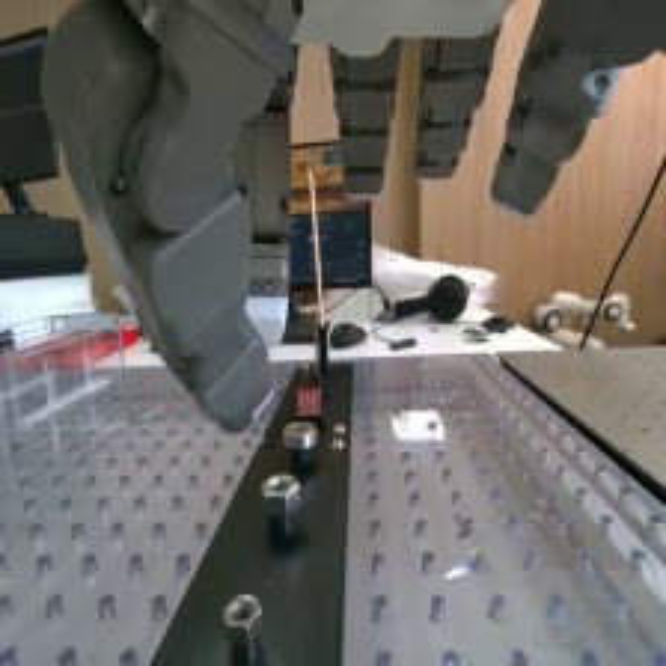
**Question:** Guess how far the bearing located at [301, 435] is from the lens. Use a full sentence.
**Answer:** Along the camera's viewing axis, the bearing located at [301, 435] is 27.3 centimetres out.

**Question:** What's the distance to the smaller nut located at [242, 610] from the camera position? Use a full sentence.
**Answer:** The camera sees the smaller nut located at [242, 610] at a depth of 14.9 centimetres.

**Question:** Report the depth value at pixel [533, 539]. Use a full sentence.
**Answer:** Seen from the camera, pixel [533, 539] lies at a depth of 20.8 centimetres.

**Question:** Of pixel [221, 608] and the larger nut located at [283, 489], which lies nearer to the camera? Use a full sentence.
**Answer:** Between pixel [221, 608] and the larger nut located at [283, 489], the one more in the foreground is pixel [221, 608].

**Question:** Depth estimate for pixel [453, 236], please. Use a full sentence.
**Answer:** From where the picture was taken, pixel [453, 236] is about 260.2 centimetres away.

